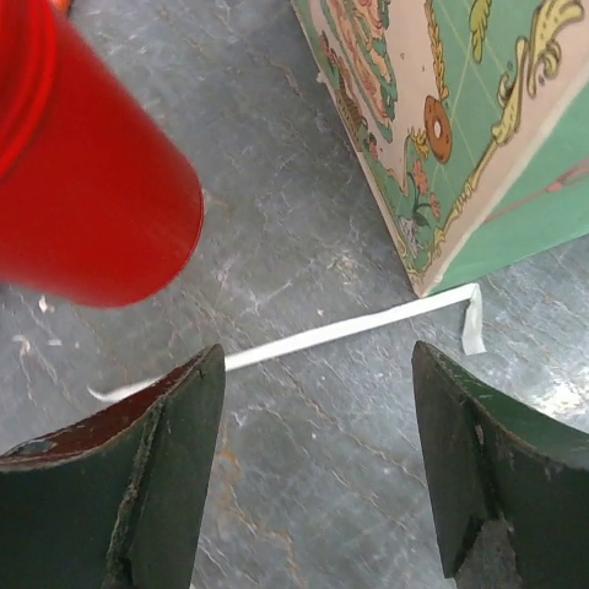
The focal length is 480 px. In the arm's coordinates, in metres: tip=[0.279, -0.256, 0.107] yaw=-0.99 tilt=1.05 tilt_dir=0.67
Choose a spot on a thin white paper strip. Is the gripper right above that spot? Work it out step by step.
Thin white paper strip: pixel (311, 338)
Going straight down, the gripper lands at: (349, 363)
Gap right in the image ≈ -0.019 m
Gap up in the image ≈ 0.013 m
Image right, in the arm's axes = (cos(yaw), sin(yaw)) = (cos(-0.99), sin(-0.99)) = (0.549, -0.836)
Image up, in the arm's axes = (-sin(yaw), cos(yaw)) = (0.836, 0.549)
Move = gap right × image right + gap up × image up = -0.019 × (0.549, -0.836) + 0.013 × (0.836, 0.549) = (0.000, 0.023) m
Goal = tip + move = (0.279, -0.256) + (0.000, 0.023) = (0.279, -0.233) m
Distance to move = √(0.000² + 0.023²) = 0.023 m
Lined up (within 0.02 m)? 0.023 ≥ 0.02, so no
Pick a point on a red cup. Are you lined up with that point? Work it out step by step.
Red cup: pixel (60, 193)
Going straight down, the gripper lands at: (349, 363)
Gap right in the image ≈ -0.086 m
Gap up in the image ≈ 0.054 m
Image right, in the arm's axes = (cos(yaw), sin(yaw)) = (cos(-0.99), sin(-0.99)) = (0.549, -0.836)
Image up, in the arm's axes = (-sin(yaw), cos(yaw)) = (0.836, 0.549)
Move = gap right × image right + gap up × image up = -0.086 × (0.549, -0.836) + 0.054 × (0.836, 0.549) = (-0.002, 0.102) m
Goal = tip + move = (0.279, -0.256) + (-0.002, 0.102) = (0.277, -0.154) m
Distance to move = √((-0.002)² + 0.102²) = 0.102 m
Lined up (within 0.02 m)? 0.102 ≥ 0.02, so no
